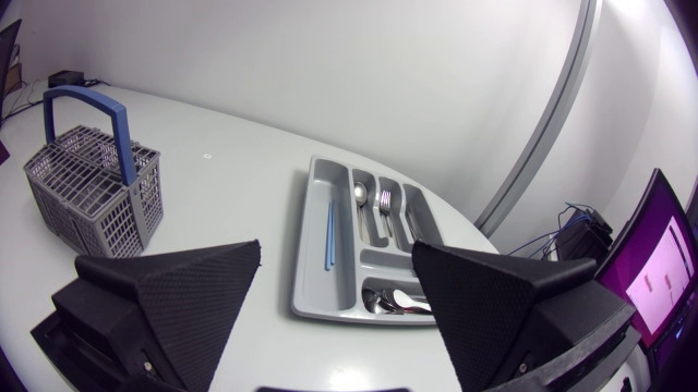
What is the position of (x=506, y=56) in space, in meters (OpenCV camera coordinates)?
(0.547, -0.417, 0.593)

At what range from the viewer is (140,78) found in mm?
635

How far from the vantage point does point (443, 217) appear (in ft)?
2.09

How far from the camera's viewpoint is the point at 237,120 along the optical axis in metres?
0.70

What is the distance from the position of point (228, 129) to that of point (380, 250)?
1.724 feet

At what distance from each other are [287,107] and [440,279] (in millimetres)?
724

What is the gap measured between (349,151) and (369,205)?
311 mm

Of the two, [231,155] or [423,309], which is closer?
[423,309]

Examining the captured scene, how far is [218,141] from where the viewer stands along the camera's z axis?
57.1 centimetres

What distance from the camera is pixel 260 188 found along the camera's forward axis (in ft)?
1.57

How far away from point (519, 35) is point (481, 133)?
0.39 m

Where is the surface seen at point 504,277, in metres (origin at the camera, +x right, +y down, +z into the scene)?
(0.040, 0.023, 0.047)

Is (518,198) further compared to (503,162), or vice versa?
(503,162)

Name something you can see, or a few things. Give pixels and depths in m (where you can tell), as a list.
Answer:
- spoon (358, 196)
- organizer (311, 294): 0.323 m

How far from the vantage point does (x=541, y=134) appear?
0.50 meters

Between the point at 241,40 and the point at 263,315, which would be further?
the point at 241,40

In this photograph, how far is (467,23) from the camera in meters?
0.56

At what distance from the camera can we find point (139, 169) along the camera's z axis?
0.799ft
